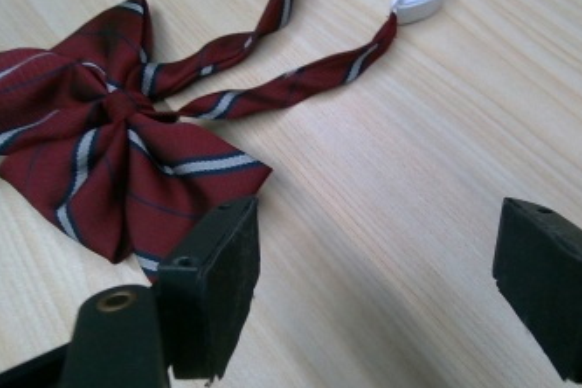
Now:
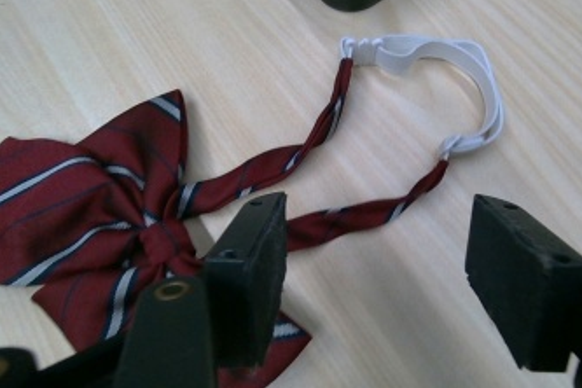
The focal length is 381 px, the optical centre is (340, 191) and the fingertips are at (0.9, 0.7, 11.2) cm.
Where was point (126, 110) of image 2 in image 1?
[92, 17]
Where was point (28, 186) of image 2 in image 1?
out of view
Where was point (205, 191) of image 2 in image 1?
[167, 71]
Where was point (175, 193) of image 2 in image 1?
[138, 67]
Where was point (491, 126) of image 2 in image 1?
out of view
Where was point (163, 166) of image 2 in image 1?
[126, 45]
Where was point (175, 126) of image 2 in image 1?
[138, 19]
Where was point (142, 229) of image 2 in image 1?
[105, 96]
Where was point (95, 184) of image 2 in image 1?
[60, 66]
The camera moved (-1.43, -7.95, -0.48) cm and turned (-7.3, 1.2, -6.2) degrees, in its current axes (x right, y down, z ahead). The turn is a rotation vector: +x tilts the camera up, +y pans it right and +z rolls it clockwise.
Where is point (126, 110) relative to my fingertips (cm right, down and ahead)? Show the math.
In image 1: (92, 17)
Lens distortion: small
With the camera's turn undone = (92, 17) rotated by (7.3, -1.2, 6.2) degrees = (86, -78)
Shift in y = -78 - 110 = -188 px
Pixels from centre = -78 - 191 = -269 px
Depth = (focal length × move down - pixels from centre × move ahead) / shift = (381 × (-7.95) - (-269) × (-0.48)) / (-188) = (-3028.95 - 129.12) / (-188) = -3158.07 / (-188) = 16.8 cm
Right of the camera = (x - centre x) × depth / focal length = (126 - 340) × 16.8 / 381 = -9.4 cm
Down from the camera = (y - centre y) × depth / focal length = (110 - 191) × 16.8 / 381 = -3.6 cm
From the fingertips = (right, down, depth) - fingertips = (-9.4, -3.6, 16.8) - (0.9, 0.7, 11.2) = (-10.3, -4.3, 5.6) cm
Between the fingers? no
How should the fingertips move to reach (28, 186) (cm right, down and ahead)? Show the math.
In image 1: out of view, so can't triangulate
Estimated depth ≈ 14.9 cm
Right of the camera = (x - centre x) × depth / focal length = (28 - 340) × 14.9 / 381 = -12.2 cm
Down from the camera = (y - centre y) × depth / focal length = (186 - 191) × 14.9 / 381 = -0.2 cm
From the fingertips = (right, down, depth) - fingertips = (-12.2, -0.2, 14.9) - (0.9, 0.7, 11.2) = (-13.1, -0.9, 3.7) cm
Between the fingers? no
